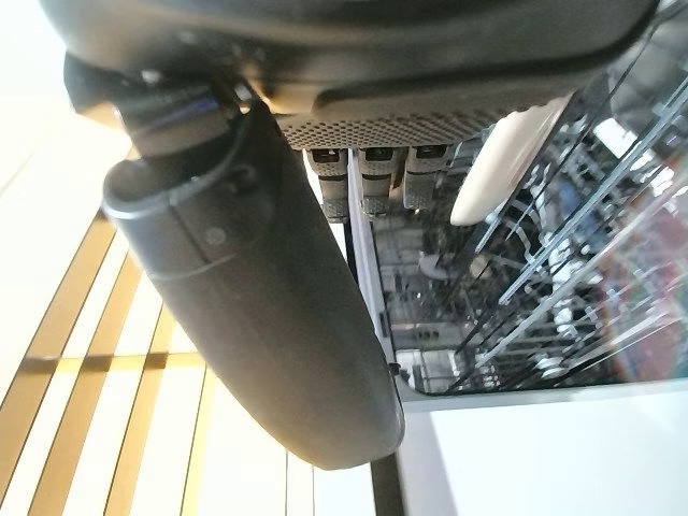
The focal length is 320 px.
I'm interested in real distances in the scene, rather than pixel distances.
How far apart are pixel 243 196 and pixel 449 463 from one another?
13.23 inches

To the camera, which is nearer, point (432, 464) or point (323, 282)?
point (323, 282)

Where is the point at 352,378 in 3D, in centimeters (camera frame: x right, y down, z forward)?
(0.2, 2.5, 7.5)

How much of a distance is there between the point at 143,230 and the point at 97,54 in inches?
0.89

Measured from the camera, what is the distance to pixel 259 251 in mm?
52

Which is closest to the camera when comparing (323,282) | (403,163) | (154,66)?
(154,66)

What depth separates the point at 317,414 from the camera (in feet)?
0.24

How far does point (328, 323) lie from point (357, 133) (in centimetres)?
4.3

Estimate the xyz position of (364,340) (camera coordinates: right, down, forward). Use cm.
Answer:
(0.5, 1.7, 7.7)

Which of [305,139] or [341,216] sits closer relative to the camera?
[305,139]

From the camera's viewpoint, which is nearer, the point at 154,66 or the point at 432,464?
the point at 154,66

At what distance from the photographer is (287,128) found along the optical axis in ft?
0.23

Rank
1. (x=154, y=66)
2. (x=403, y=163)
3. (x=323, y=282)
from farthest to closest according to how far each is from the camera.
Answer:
(x=403, y=163) → (x=323, y=282) → (x=154, y=66)

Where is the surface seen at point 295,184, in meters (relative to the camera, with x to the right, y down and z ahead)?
(-0.008, -0.015, 0.057)

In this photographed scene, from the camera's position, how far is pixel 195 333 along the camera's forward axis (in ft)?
0.20

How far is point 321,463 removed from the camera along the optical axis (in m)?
0.09

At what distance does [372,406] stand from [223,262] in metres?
0.05

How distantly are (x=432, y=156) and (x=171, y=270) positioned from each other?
10.1 centimetres

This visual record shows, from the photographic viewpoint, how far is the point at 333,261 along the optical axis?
6.6 centimetres

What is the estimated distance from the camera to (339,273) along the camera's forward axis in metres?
0.07

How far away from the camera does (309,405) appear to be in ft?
0.24

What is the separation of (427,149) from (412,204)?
0.04 m

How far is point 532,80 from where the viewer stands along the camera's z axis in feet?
0.16
